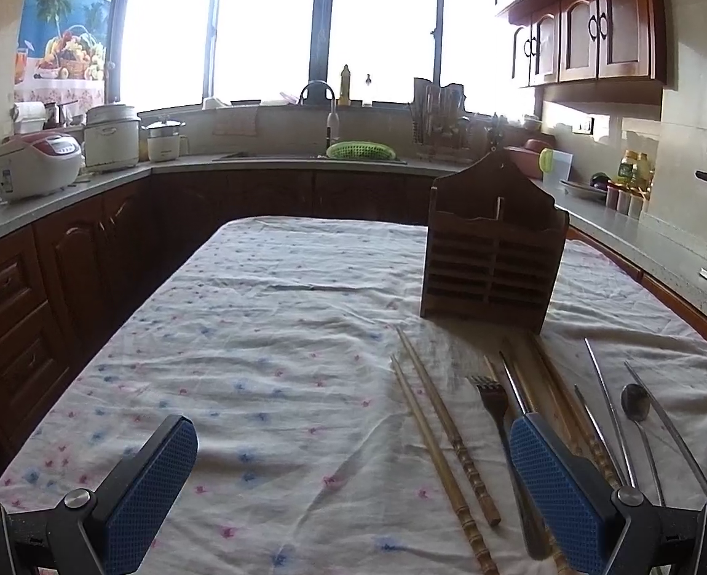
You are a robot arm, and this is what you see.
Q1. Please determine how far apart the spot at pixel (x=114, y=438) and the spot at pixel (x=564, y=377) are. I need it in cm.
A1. 39.7 centimeters.

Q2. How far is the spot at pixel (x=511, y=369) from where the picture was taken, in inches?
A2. 13.8 inches.

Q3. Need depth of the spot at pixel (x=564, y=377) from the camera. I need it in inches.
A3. 13.2 inches.

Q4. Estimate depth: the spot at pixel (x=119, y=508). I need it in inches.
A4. 2.3 inches.

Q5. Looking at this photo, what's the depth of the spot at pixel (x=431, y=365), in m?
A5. 0.362 meters.

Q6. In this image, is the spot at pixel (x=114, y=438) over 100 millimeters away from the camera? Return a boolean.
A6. True

